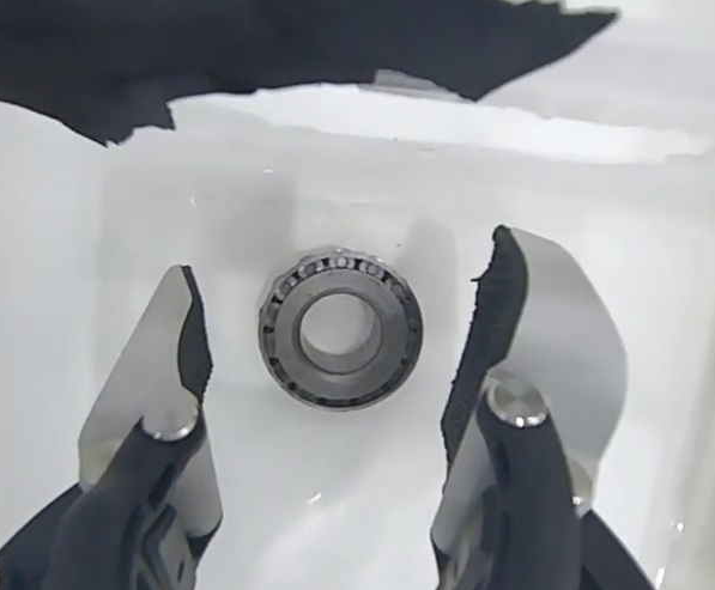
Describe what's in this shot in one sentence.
A tapered roller bearing sits between two open gripper fingers with black pads, with a dark ragged-edged shape across the top.
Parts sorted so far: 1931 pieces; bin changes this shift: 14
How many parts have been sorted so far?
1931 pieces have been sorted so far.
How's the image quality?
Bright, but a bit soft
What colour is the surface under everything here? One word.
White
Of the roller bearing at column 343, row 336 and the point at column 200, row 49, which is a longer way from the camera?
roller bearing at column 343, row 336
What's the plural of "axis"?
The plural of "axis" is "axes".
